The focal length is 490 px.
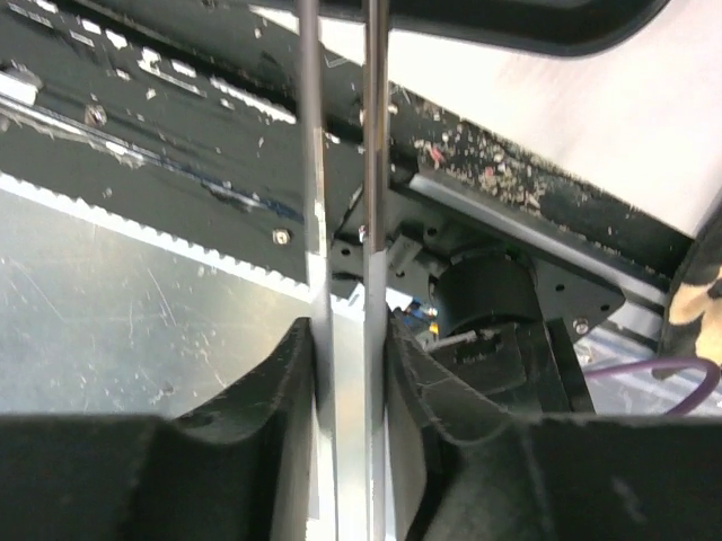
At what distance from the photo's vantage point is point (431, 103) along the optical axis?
273mm

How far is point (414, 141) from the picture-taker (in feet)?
0.959

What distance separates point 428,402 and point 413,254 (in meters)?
0.237

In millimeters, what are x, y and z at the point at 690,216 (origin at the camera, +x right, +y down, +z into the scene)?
(203, -33, 299)

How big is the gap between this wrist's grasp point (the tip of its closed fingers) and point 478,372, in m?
0.094

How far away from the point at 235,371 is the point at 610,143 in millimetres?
332

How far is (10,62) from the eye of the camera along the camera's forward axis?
25.2 cm

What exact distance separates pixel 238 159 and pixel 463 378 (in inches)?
6.89

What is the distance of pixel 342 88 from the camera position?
270 millimetres

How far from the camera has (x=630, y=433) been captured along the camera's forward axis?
0.034 metres

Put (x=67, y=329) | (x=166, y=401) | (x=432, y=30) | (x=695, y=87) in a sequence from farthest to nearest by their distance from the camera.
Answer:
(x=166, y=401), (x=67, y=329), (x=695, y=87), (x=432, y=30)

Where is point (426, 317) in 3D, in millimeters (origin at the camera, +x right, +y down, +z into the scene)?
(50, 35, 366)

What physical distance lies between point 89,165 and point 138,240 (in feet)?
0.194

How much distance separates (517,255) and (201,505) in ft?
0.949

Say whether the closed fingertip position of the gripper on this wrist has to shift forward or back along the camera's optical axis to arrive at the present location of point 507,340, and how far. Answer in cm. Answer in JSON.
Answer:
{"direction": "forward", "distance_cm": 7.7}

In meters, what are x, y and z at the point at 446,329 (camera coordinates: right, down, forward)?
(0.049, 0.034, 0.283)

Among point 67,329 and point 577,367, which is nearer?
point 577,367

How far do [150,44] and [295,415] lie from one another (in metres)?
0.236

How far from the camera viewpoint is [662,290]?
1.127 ft

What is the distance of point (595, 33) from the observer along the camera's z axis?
21.3 cm

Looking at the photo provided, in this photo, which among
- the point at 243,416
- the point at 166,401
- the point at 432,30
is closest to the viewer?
the point at 243,416

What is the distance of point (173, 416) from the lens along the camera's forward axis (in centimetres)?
47.5

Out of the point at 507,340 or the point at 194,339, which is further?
the point at 194,339

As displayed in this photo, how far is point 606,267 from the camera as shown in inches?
13.08

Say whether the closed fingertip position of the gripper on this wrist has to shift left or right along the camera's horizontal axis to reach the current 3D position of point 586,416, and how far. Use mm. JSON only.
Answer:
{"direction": "right", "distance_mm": 19}

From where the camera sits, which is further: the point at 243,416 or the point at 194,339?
the point at 194,339

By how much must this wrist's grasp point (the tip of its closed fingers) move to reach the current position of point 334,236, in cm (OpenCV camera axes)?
(-1.4, -3.9, 16.6)
